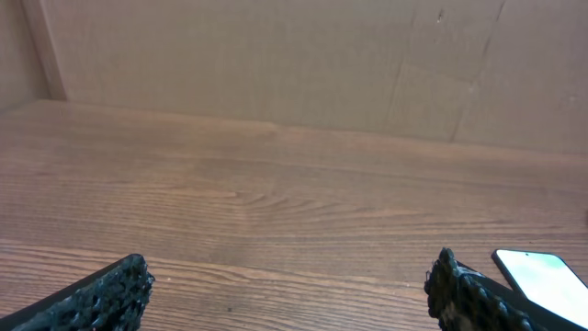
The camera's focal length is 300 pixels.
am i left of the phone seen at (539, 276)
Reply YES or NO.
YES
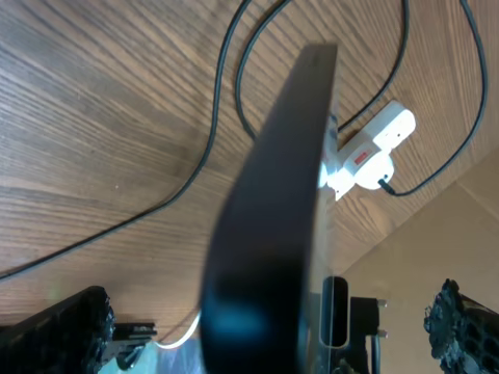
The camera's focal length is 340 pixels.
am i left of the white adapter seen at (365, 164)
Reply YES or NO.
YES
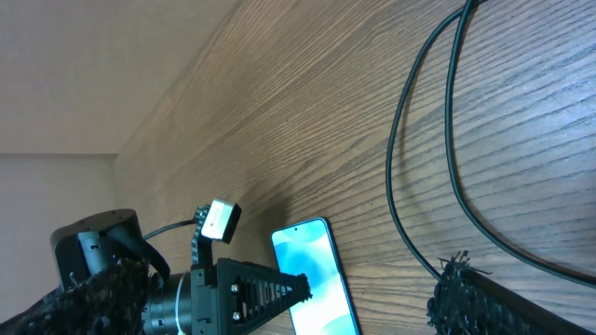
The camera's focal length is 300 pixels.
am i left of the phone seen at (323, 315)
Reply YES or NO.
YES
